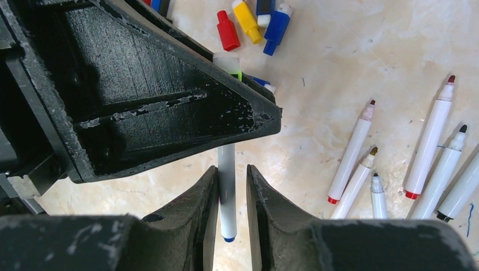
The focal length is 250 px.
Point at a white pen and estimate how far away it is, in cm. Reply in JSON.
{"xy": [343, 174], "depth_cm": 19.2}
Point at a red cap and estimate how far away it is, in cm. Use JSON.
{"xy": [226, 30], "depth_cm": 21.3}
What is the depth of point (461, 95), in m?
0.162
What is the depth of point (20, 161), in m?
0.079
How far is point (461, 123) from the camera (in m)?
0.164
